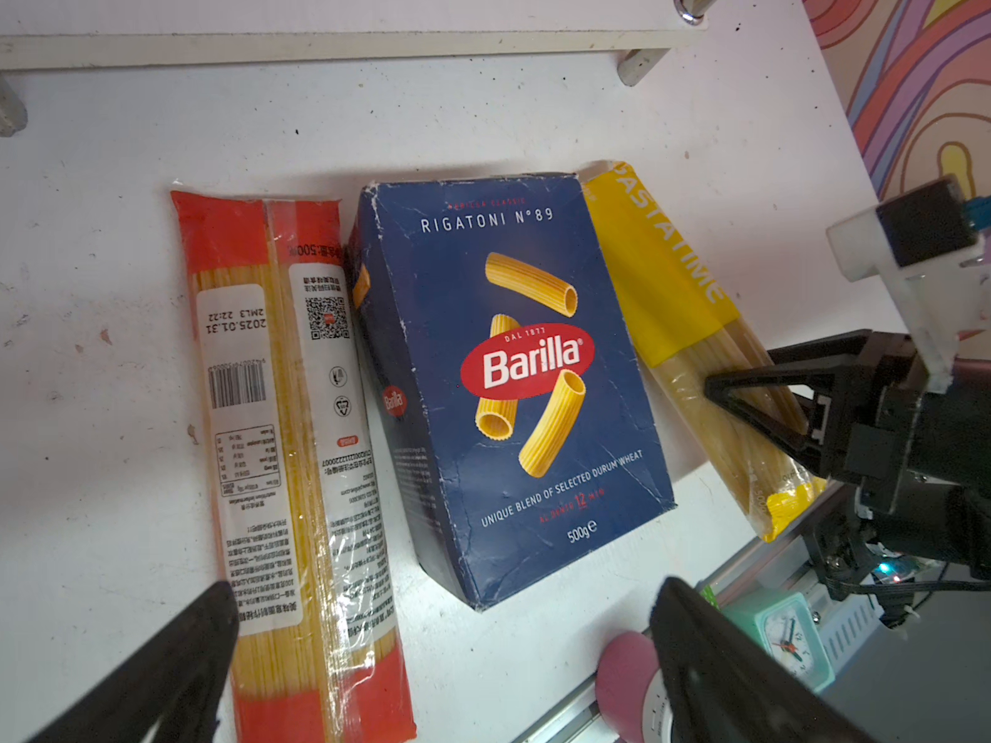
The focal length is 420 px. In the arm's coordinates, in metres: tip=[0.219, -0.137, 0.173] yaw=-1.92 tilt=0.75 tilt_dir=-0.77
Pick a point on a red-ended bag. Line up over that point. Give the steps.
Red-ended bag: at (286, 455)
Where the gripper would land: (346, 527)
Gap right in the image: about -0.032 m
Gap up in the image: about 0.034 m
Image right, in the arm's axes = (cos(yaw), sin(yaw)) = (cos(-1.92), sin(-1.92)) = (-0.342, -0.940)
Image up, in the arm's axes = (-sin(yaw), cos(yaw)) = (0.940, -0.342)
Move = gap right * image right + gap up * image up = -0.032 * (-0.342, -0.940) + 0.034 * (0.940, -0.342) = (0.043, 0.018) m
Goal = tip + move = (0.219, -0.137) + (0.043, 0.018) = (0.262, -0.119) m
Distance to move = sqrt(0.043^2 + 0.018^2) = 0.047 m
Already lined up (within 0.02 m)? 0.047 >= 0.02, so no
